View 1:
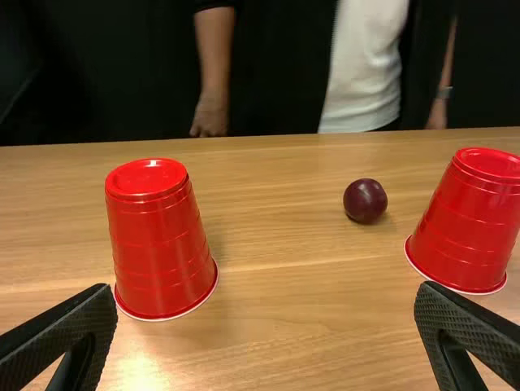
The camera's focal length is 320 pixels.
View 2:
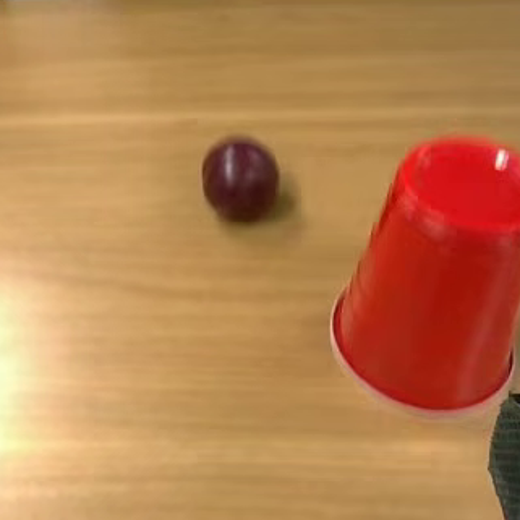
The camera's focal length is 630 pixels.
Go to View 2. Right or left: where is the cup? right
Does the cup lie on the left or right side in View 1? left
